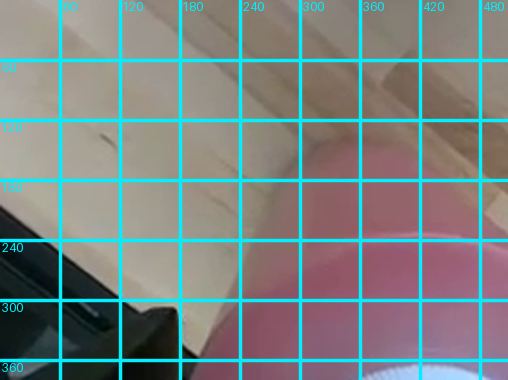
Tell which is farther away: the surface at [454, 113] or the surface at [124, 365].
The surface at [454, 113].
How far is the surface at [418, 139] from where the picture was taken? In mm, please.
198 mm.
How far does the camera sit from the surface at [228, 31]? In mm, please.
199 mm.
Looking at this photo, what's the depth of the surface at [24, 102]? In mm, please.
208 mm.
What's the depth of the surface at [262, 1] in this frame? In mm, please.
197 mm.
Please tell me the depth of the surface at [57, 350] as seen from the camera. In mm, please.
220 mm.
